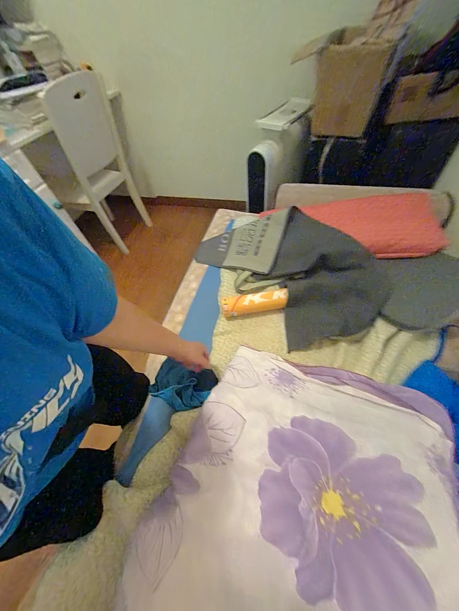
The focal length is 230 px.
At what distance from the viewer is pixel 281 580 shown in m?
0.40

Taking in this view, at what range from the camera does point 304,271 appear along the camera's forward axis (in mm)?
887

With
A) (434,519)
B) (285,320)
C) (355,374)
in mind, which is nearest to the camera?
(434,519)

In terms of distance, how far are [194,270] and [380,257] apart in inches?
28.29

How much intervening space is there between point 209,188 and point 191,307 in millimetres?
1225

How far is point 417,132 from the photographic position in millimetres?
1073

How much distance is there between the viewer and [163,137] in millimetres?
1417

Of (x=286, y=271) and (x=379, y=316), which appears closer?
(x=379, y=316)

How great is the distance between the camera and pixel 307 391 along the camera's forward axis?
0.61 metres

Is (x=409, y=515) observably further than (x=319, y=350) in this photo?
No

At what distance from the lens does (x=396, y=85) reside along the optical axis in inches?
37.78

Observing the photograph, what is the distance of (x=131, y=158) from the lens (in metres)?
1.57

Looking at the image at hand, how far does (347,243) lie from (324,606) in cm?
93.1

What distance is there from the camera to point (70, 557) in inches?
19.49

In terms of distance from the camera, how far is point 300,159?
4.455ft

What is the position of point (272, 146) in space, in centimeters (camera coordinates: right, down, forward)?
(20.3, -75.8, 110.2)

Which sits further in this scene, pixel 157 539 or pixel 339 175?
pixel 339 175

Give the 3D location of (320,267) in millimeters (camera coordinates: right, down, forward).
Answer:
(346, -145, 878)

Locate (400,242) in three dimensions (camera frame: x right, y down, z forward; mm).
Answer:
(621, -229, 839)

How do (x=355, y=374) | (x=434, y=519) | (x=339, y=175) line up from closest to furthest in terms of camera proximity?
(x=434, y=519), (x=355, y=374), (x=339, y=175)

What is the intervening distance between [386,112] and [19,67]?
1782 mm

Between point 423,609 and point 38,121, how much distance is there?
1956 millimetres

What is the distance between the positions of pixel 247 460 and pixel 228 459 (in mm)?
43
